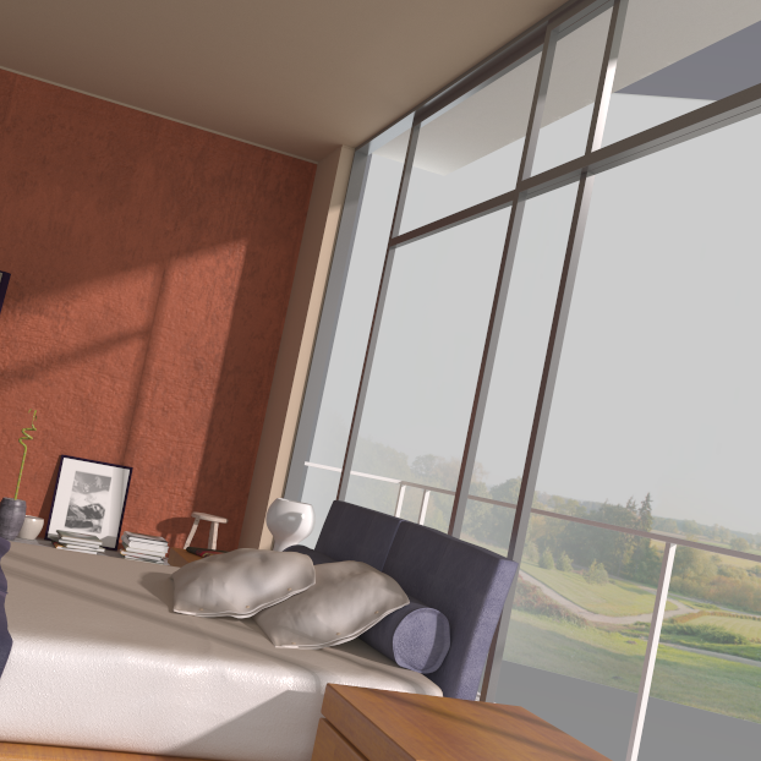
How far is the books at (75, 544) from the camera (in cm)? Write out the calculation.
Endpoints: (53, 544), (103, 546)
True size ≈ 31.1 cm
Size in the image = √((103 − 53)² + (546 − 544)²) = 50 px
Focal length ≈ 1080 px
Distance from the camera = focal length × true size ÷ size in the image = 1080 × 31.1 ÷ 50 = 671.8 cm
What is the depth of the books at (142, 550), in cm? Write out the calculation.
Endpoints: (123, 548), (168, 549)
True size ≈ 28.3 cm
Size in the image = √((168 − 123)² + (549 − 548)²) = 45 px
Distance from the camera = focal length × true size ÷ size in the image = 1080 × 28.3 ÷ 45 = 679.2 cm
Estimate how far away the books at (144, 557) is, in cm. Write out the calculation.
Endpoints: (120, 554), (167, 561)
True size ≈ 30.2 cm
Size in the image = √((167 − 120)² + (561 − 554)²) = 48 px
Distance from the camera = focal length × true size ÷ size in the image = 1080 × 30.2 ÷ 48 = 679.5 cm
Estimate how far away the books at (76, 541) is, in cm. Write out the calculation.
Endpoints: (55, 541), (103, 548)
True size ≈ 29.8 cm
Size in the image = √((103 − 55)² + (548 − 541)²) = 49 px
Distance from the camera = focal length × true size ÷ size in the image = 1080 × 29.8 ÷ 49 = 656.8 cm
